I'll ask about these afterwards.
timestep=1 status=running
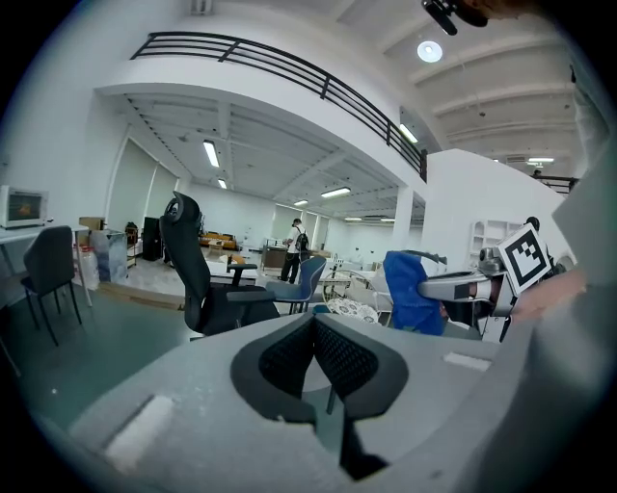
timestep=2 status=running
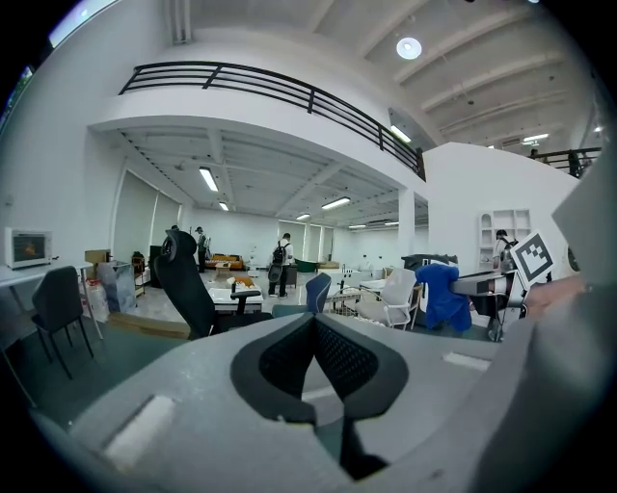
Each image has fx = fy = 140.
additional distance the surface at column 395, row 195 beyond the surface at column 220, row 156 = 1.19 m
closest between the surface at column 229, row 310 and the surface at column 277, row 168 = The surface at column 229, row 310
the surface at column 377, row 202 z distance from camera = 3.70 m
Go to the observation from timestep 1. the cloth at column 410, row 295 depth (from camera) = 0.19 m
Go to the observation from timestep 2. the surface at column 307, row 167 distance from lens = 2.61 m
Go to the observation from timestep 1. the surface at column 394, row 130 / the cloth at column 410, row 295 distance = 3.78 m
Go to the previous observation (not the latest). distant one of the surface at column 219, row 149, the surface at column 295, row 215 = The surface at column 295, row 215
